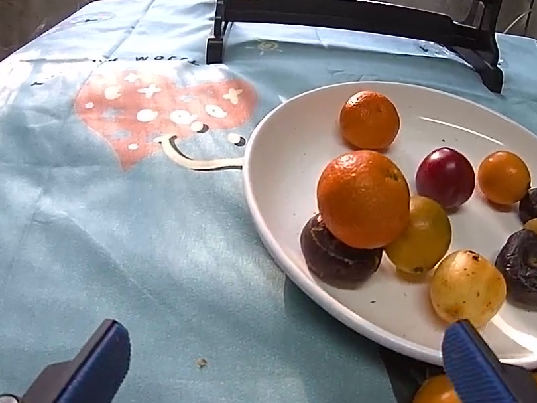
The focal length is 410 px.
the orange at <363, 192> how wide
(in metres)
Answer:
Around 0.042 metres, I'd say.
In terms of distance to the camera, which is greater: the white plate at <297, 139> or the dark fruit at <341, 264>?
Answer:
The white plate is more distant.
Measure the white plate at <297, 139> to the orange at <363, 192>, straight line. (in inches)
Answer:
Straight line: 4.6 inches.
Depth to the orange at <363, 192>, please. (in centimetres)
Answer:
The depth is 17.3 centimetres.
